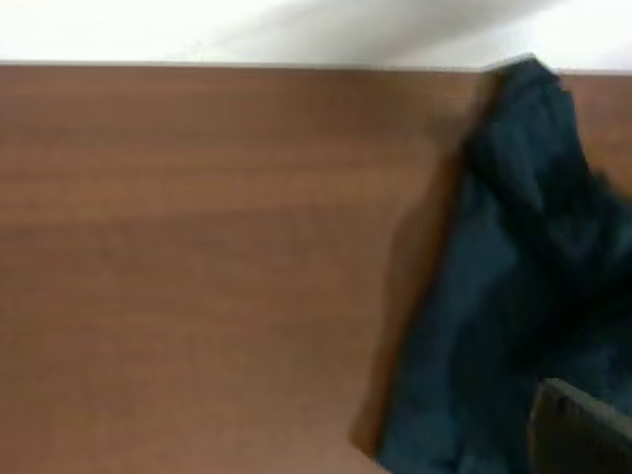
I need to know which is nearer the camera, pixel [108, 337] or pixel [443, 112]. pixel [108, 337]
Based on this photo, what's the distance between pixel [347, 354] and pixel [622, 325] (m)? Digits only. 0.214
what is distance of pixel [347, 354] to the camera
I need it in m. Digits only. 0.477
Verify: pixel [592, 473] has smaller depth from the camera than pixel [611, 302]. (yes/no) yes
Taking depth into account, what's the distance between pixel [443, 112] and pixel [108, 337] (m)? Digits only. 0.413
how far apart pixel [91, 169] and pixel [592, 473]
I need it in m. Digits only. 0.439
For this image, determine the depth of pixel [91, 169]. I need it in m. Digits only. 0.451
